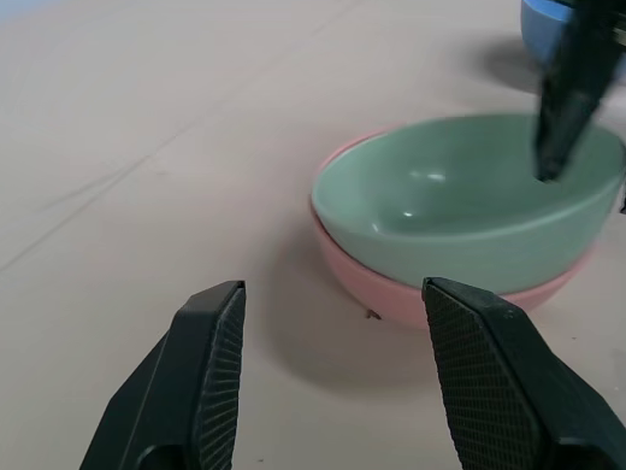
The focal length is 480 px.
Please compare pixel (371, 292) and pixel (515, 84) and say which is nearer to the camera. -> Pixel (371, 292).
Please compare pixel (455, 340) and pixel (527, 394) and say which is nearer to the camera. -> Pixel (527, 394).
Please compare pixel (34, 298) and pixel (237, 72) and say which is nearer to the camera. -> Pixel (34, 298).
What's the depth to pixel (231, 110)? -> 39.6cm.
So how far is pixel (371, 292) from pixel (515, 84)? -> 28.5cm.
